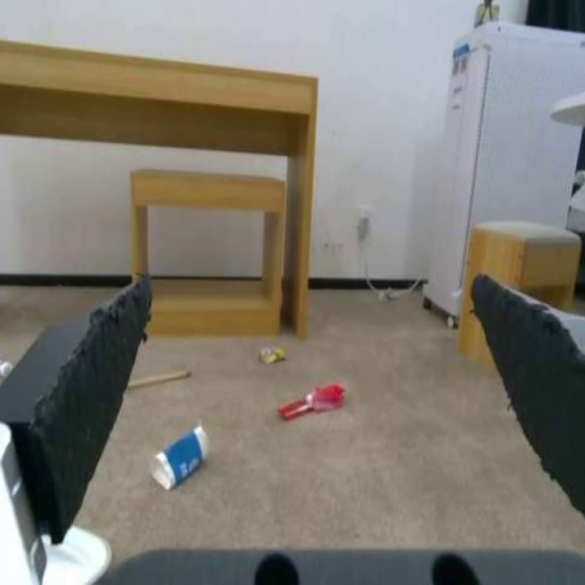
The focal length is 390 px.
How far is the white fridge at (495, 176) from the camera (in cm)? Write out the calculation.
True size ≈ 60.4 cm
Opposite edges: (440, 168), (571, 187)
Apparent size = √((571 - 440)² + (187 - 168)²) = 132 px
Distance = focal length × true size / apparent size = 390 × 60.4 / 132 = 178.5 cm
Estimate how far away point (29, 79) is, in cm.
130.0
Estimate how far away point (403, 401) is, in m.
1.268
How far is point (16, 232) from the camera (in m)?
1.954
